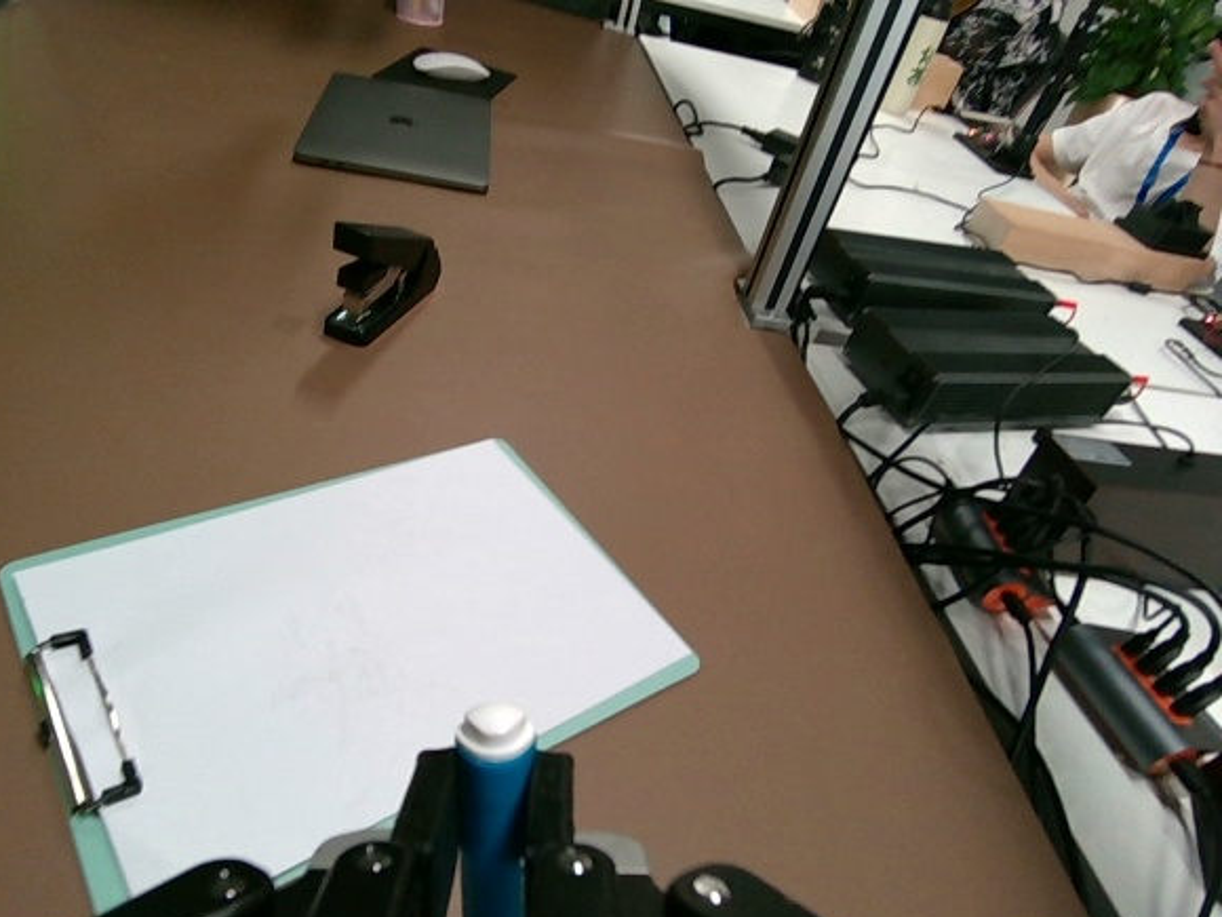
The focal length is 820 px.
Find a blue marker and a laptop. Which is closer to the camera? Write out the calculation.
Blue marker: at (494, 743), depth ≈ 14.4 cm
Laptop: at (376, 127), depth ≈ 95.7 cm
Comparison: 14.4 < 95.7
Closer to the camera: blue marker
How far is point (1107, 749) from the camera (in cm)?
49.2
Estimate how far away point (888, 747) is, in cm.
44.7
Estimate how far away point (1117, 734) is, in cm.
48.7
